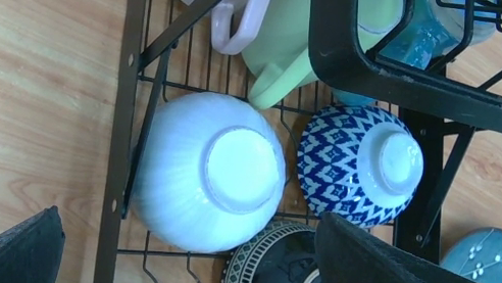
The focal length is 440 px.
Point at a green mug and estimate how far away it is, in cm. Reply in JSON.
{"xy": [275, 53], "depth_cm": 32.2}
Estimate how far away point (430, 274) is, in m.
0.093
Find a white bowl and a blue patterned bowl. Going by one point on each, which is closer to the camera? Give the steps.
White bowl: at (210, 173), depth: about 26.9 cm
Blue patterned bowl: at (360, 152), depth: about 34.2 cm
Depths: 26.9 < 34.2
Answer: white bowl
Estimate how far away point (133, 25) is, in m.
0.306
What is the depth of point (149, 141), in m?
0.288
